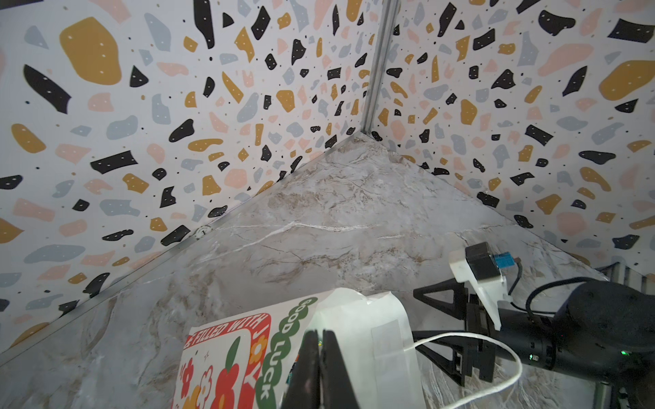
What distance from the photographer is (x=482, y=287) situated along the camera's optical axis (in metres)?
0.274

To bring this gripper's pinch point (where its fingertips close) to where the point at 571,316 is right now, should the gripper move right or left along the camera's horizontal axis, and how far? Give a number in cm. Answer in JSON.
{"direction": "right", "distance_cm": 23.7}

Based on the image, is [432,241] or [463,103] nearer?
[432,241]

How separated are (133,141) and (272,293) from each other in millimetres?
331

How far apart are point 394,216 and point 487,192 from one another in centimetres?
31.8

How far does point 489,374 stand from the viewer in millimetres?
274

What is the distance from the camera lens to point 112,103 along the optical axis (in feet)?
1.040

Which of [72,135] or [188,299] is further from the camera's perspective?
[188,299]

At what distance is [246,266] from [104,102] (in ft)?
1.065

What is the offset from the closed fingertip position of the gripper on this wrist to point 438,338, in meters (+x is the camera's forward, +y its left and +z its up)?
(0.186, -0.142, -0.088)

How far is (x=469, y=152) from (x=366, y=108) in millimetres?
343

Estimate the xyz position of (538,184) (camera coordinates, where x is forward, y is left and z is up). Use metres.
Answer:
(0.574, -0.539, 0.076)

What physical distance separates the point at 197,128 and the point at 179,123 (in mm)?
31

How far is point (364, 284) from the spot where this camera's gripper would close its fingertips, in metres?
0.392

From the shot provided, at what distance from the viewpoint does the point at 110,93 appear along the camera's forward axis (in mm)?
310

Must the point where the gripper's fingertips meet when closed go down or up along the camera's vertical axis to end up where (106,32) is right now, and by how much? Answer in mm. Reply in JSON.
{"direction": "up", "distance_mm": 261}

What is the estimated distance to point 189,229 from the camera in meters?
0.525

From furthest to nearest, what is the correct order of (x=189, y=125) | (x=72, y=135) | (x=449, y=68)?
(x=449, y=68) > (x=189, y=125) > (x=72, y=135)

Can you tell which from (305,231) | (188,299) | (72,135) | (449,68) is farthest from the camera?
(449,68)

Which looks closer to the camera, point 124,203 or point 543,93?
point 124,203

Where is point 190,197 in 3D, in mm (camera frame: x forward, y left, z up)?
(486, 281, 39)

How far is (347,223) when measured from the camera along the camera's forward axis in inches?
21.91

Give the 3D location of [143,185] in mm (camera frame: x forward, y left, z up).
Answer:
(404, 318, 52)

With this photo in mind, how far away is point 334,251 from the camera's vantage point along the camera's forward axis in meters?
0.509

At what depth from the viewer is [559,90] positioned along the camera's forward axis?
1.557ft

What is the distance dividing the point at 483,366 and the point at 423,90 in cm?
63.4

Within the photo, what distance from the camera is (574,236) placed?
575 millimetres
